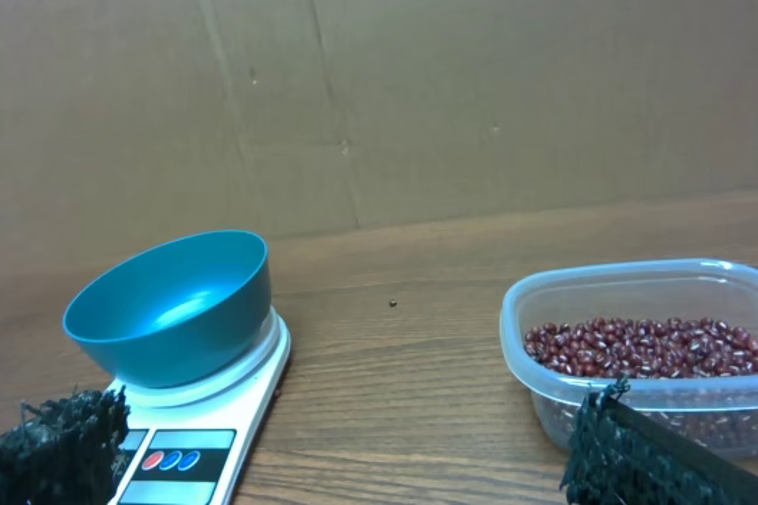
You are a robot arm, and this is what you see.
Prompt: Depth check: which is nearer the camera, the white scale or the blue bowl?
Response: the white scale

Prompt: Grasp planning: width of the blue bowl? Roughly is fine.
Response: 5 in

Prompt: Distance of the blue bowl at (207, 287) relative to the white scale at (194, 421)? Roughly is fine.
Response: 6 in

